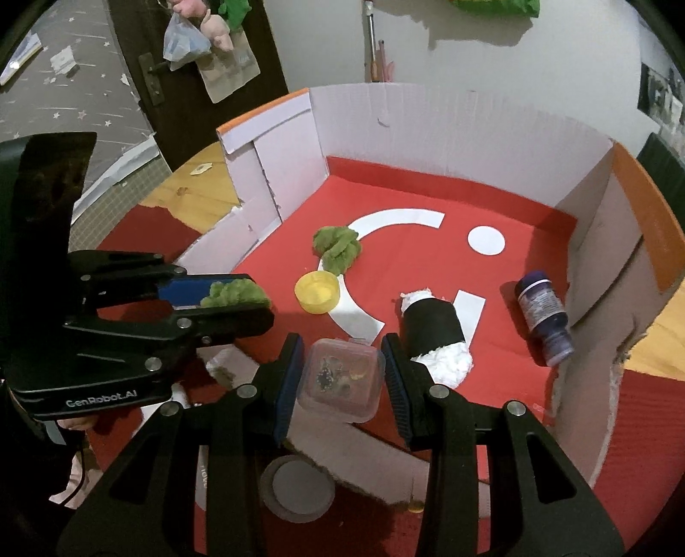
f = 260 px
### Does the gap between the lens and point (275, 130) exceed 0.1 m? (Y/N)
Y

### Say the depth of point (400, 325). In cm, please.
16.3 cm

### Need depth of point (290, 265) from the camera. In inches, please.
8.4 in

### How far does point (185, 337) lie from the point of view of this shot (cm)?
9.6 cm

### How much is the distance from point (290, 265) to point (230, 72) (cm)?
128.2 cm

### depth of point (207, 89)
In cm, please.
87.1 cm

